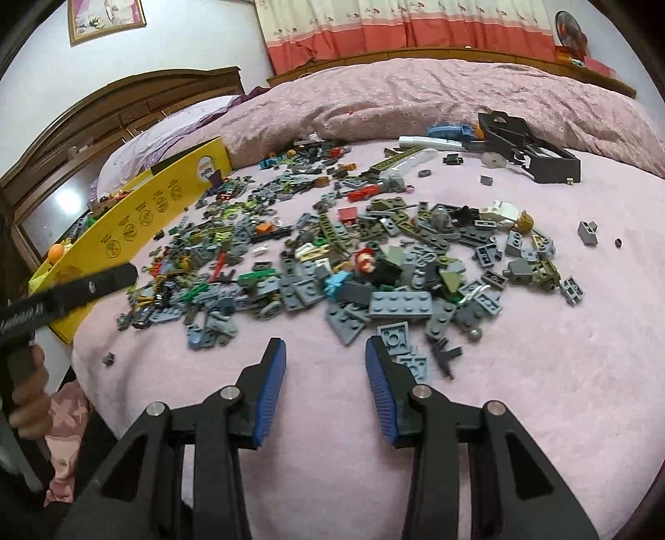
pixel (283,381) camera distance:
12 cm.
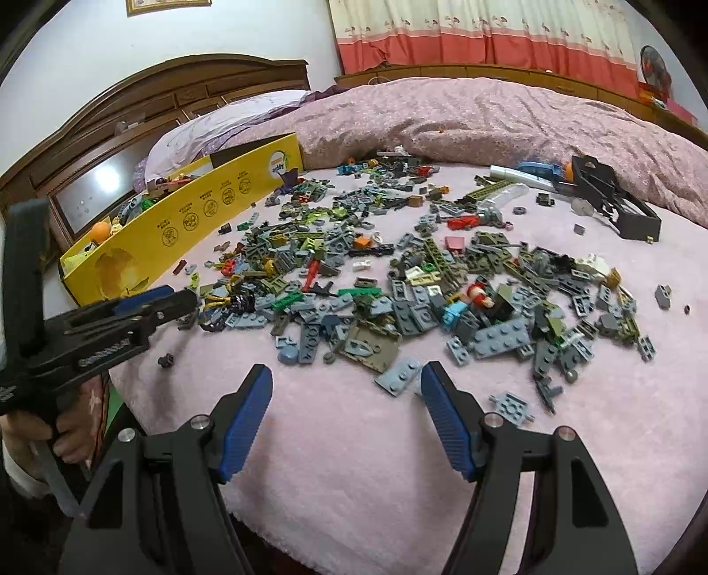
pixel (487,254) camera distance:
19 cm.
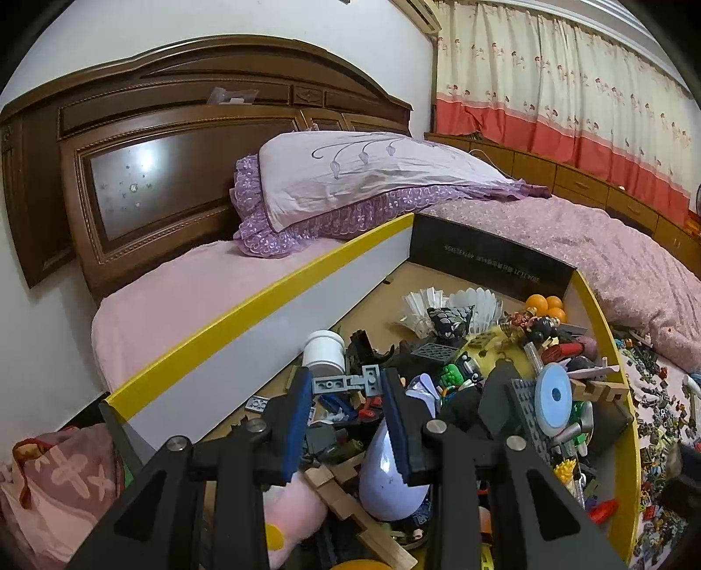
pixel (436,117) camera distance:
186 cm.
